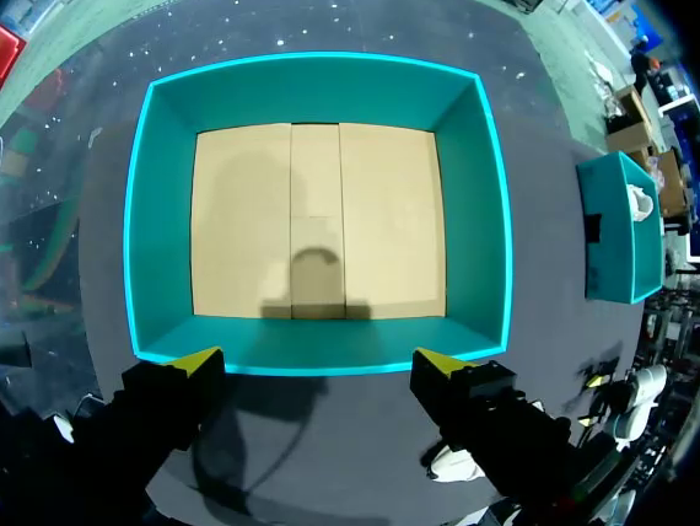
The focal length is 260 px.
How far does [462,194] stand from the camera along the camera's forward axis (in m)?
0.295

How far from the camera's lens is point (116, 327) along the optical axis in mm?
298

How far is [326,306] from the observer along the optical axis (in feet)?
1.092

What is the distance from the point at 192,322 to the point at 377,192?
0.977ft

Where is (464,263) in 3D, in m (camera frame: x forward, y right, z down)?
(0.303, 0.143, 0.001)

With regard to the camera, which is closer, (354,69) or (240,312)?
(354,69)

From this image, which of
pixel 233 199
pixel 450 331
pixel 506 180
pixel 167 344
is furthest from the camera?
pixel 506 180

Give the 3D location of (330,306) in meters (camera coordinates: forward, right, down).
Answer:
(0.334, -0.024, 0.056)

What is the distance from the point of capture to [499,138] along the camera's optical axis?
361mm

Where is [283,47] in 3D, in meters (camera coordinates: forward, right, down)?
(0.313, -0.103, -0.361)

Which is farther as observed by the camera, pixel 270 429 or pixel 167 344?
pixel 270 429

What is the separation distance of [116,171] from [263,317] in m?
0.368

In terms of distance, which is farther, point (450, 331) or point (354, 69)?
point (450, 331)

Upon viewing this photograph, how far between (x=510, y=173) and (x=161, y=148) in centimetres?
51.2

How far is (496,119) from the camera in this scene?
0.360m

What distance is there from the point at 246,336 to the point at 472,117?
355 millimetres

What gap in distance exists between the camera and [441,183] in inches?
13.67

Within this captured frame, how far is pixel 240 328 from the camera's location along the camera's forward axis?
281 mm

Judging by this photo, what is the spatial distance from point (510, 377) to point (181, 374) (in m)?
0.108

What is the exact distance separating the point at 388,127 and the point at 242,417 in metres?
0.488

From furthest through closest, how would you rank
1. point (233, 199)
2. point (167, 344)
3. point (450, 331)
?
point (233, 199), point (450, 331), point (167, 344)

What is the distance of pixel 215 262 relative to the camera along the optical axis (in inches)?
12.42

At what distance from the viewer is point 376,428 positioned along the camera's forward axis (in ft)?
1.157
